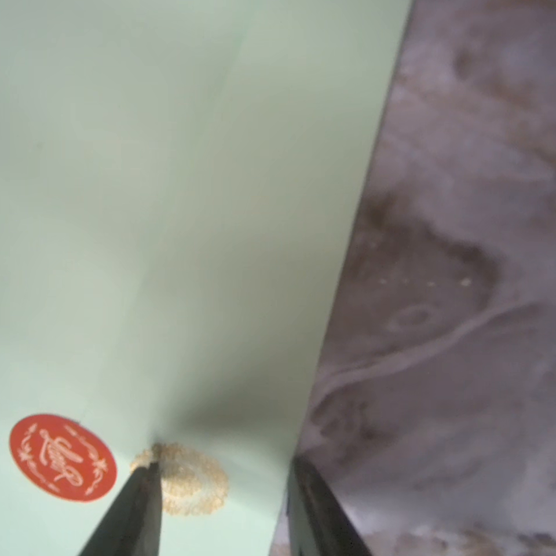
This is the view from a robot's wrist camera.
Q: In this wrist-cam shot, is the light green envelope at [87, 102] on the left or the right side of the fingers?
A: left
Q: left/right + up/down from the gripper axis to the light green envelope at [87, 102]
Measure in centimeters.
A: left 2.4 cm, then up 8.1 cm
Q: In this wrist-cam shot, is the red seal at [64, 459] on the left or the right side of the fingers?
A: left
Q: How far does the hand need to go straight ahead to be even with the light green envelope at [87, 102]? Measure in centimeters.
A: 0.8 cm
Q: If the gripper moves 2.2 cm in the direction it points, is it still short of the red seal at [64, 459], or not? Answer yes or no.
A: no
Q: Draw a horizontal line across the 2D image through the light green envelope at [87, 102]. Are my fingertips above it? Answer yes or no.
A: no
